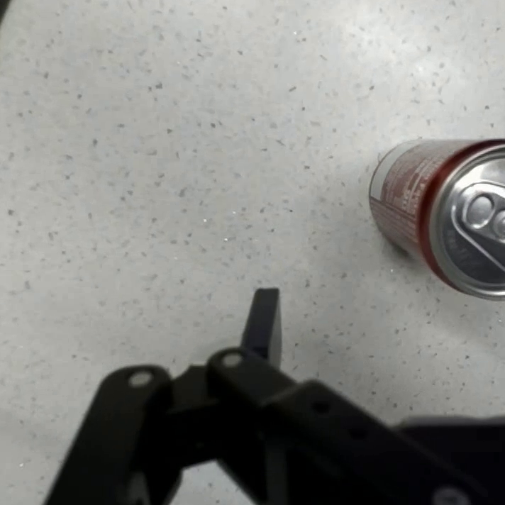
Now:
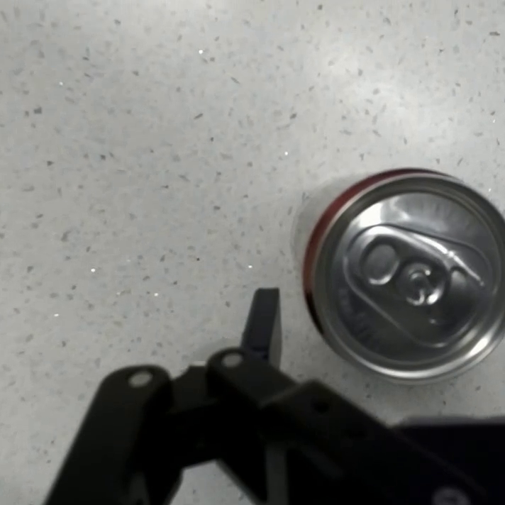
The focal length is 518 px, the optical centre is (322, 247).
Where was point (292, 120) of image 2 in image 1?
[370, 91]
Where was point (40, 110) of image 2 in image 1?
[161, 85]
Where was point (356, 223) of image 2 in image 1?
[462, 181]
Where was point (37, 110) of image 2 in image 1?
[158, 85]
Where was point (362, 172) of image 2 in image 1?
[429, 136]
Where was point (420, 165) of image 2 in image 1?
[476, 129]
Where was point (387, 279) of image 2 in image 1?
[485, 223]
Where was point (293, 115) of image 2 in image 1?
[372, 87]
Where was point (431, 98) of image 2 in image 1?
[488, 70]
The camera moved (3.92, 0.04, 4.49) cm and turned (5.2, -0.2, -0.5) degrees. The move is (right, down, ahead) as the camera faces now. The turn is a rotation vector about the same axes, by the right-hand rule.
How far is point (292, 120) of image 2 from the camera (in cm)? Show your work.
Same point in image 1: (370, 91)
Lens distortion: small
Without the rotation = (370, 91) rotated by (-5.2, 0.2, 0.5) degrees = (372, 141)
Parallax in x = 372 - 292 = 80 px
Pixels from centre = 372 - 322 = 50 px
Depth = (focal length × move right - pixels from centre × move ahead) / parallax = (518 × 3.92 - 50 × 4.49) / 80 = (2030.56 - 224.5) / 80 = 1806.06 / 80 = 22.6 cm
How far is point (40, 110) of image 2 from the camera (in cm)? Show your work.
Same point in image 1: (161, 85)
Lens distortion: small
Without the rotation = (161, 85) rotated by (-5.2, 0.2, 0.5) degrees = (168, 134)
Parallax in x = 168 - 40 = 128 px
Pixels from centre = 168 - 322 = -154 px
Depth = (focal length × move right - pixels from centre × move ahead) / parallax = (518 × 3.92 - (-154) × 4.49) / 128 = (2030.56 - (-691.46)) / 128 = 2722.02 / 128 = 21.3 cm
